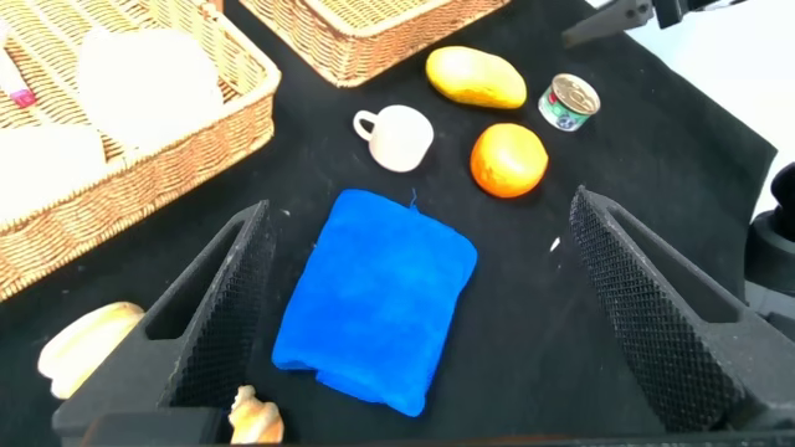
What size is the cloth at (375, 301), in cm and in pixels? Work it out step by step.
True size ~ 15.2 cm
Endpoints: (342, 393), (410, 206)
Size in pixels = sqrt((410 - 342)**2 + (393 - 206)**2) = 199 px
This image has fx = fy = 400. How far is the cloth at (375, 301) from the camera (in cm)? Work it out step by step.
Distance = focal length * true size / size in pixels = 400 * 15.2 / 199 = 30.6 cm
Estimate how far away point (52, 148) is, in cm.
28.0
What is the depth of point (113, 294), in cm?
27.0
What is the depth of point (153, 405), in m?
0.062
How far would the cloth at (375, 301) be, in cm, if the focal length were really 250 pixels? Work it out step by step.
Distance = focal length * true size / size in pixels = 250 * 15.2 / 199 = 19.1 cm
